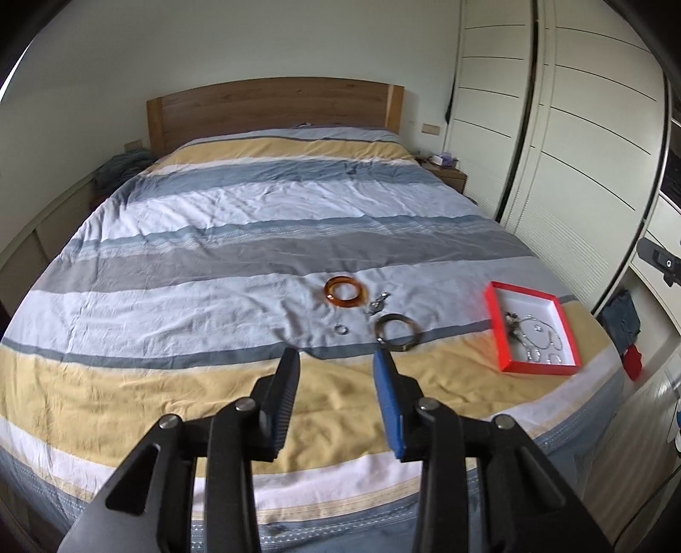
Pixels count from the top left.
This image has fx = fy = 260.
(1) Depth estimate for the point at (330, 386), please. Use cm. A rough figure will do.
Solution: Approximately 35 centimetres.
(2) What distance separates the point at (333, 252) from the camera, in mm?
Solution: Approximately 599 millimetres.
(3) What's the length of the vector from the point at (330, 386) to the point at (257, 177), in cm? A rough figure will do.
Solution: 93 centimetres or so.
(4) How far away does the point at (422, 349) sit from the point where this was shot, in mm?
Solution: Roughly 410 millimetres from the viewpoint.
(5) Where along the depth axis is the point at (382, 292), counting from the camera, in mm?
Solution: The camera is 509 millimetres from the point at (382, 292).
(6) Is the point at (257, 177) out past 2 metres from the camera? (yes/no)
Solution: no
